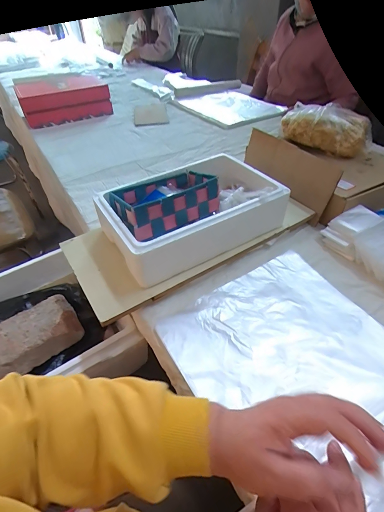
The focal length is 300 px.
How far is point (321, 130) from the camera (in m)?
0.687
